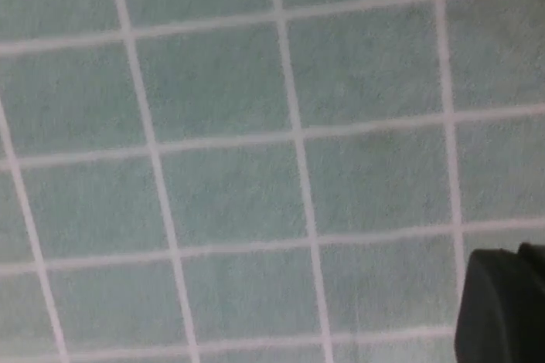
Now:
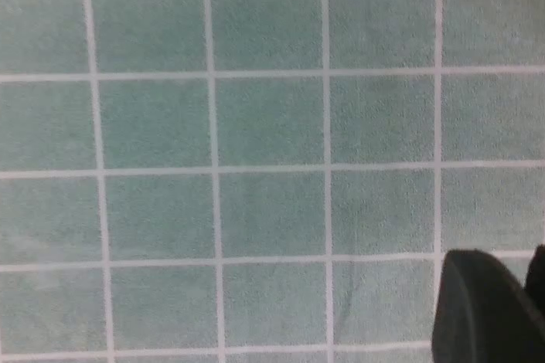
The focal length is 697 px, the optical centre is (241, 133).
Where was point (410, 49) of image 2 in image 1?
[408, 95]
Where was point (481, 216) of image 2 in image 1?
hidden
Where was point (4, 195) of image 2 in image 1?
out of view
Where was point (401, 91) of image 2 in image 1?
[398, 148]
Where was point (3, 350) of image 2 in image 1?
out of view
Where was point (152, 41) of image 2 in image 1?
[75, 114]
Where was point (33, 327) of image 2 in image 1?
out of view
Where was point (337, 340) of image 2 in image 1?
out of view
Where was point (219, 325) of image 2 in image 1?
out of view
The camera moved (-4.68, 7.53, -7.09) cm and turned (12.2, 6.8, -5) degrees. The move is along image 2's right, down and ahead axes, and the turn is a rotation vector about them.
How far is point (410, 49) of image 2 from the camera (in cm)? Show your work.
Same point in image 1: (408, 95)
Lens distortion: small
With the camera's turn undone = (408, 95) rotated by (-12.2, -6.8, 5) degrees = (320, 255)
Shift in y = 255 - 49 = 206 px
Pixels from centre = 255 - 133 = 122 px
Depth = (focal length * move down - pixels from centre * move ahead) / shift = (697 * 7.53 - 122 * (-7.09)) / 206 = (5248.41 - (-864.98)) / 206 = 6113.39 / 206 = 29.7 cm
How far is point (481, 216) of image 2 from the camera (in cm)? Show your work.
Same point in image 1: hidden, so can't triangulate
Estimated depth: about 30.6 cm
